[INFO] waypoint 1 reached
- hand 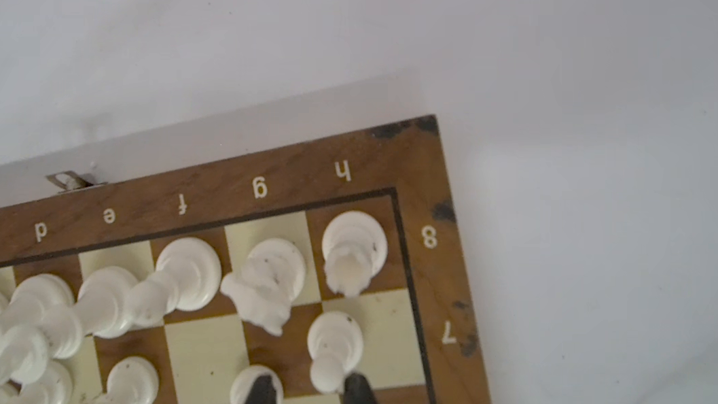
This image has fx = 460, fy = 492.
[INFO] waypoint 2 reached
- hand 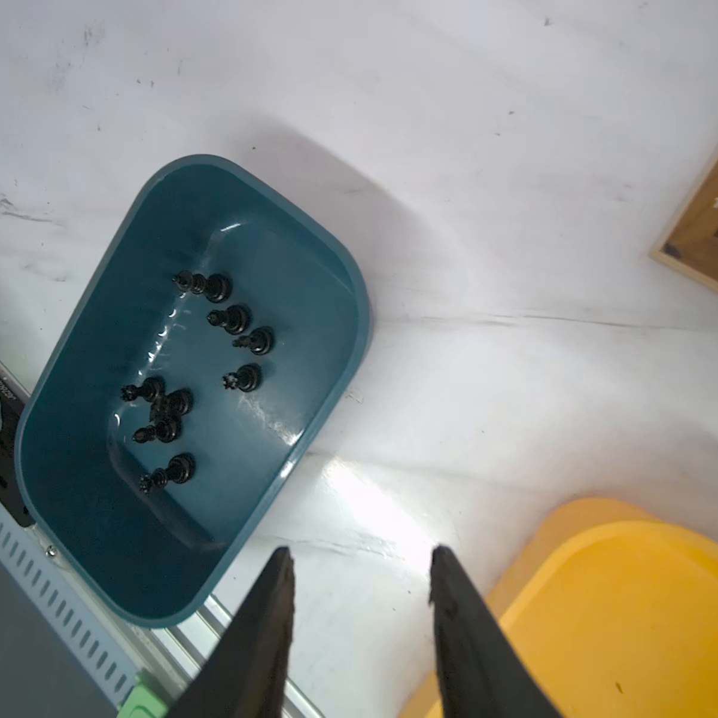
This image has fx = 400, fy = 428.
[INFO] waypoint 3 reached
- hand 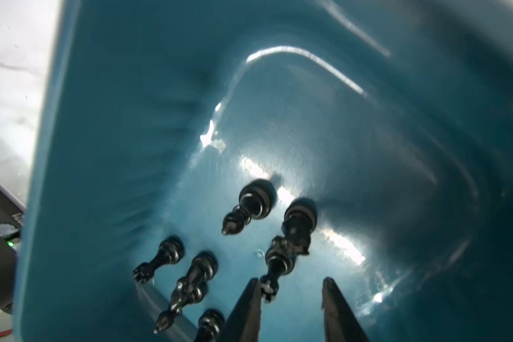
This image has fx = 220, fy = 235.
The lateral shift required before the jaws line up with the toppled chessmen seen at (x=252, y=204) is 1.8 centimetres to the left.
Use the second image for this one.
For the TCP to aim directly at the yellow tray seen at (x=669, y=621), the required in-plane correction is 17.2 centimetres to the right and 14.0 centimetres down.
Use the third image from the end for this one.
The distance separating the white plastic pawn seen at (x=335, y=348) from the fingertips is 3.4 centimetres.
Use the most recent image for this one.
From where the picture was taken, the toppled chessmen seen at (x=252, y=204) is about 11.7 centimetres away.
